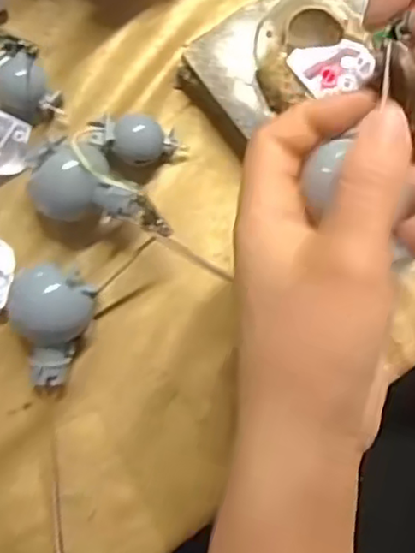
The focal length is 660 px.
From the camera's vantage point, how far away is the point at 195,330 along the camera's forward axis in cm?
31.2

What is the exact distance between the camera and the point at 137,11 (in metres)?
0.327

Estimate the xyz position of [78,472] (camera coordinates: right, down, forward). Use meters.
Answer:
(-0.057, 0.086, 0.300)

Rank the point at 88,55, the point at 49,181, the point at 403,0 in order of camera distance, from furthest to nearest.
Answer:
the point at 88,55 > the point at 49,181 > the point at 403,0

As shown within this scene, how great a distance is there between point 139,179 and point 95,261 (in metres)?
0.044

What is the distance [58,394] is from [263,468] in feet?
0.462

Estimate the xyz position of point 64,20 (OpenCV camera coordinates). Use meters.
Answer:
(-0.072, -0.130, 0.330)

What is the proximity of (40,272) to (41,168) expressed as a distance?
46 mm

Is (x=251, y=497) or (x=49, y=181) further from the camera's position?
(x=49, y=181)

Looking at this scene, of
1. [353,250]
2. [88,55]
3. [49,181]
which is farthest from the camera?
[88,55]

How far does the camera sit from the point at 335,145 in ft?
0.737

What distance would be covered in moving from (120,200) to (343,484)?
0.148 meters

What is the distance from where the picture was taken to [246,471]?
19.4 cm

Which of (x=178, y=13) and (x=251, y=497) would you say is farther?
(x=178, y=13)

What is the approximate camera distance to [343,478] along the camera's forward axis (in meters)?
0.204

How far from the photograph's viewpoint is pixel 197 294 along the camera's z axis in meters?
0.312

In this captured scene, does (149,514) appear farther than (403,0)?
Yes

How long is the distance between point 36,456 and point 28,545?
0.122ft

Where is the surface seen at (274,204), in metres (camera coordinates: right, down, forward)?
(0.022, -0.024, 0.217)

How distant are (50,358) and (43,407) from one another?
0.029 meters

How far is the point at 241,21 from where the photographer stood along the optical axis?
30.1 centimetres

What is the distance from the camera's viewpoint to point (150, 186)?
31.5cm

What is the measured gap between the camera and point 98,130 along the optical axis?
301mm
